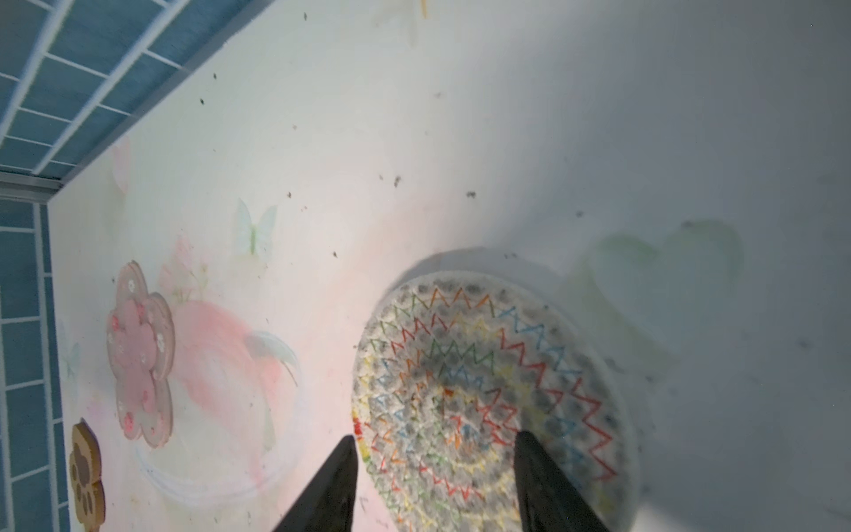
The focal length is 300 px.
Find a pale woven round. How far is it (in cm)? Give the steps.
Position in the image: (474, 364)
Endpoints: (353, 401), (622, 401)
Size in the image = 622 − 353 = 269 px
Physical size ≈ 9.7 cm
Distance = focal length × physical size / size in the image = 300 × 9.7 / 269 = 10.8 cm
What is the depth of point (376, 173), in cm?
13.1
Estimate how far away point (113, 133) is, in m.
0.302
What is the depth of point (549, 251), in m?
0.097
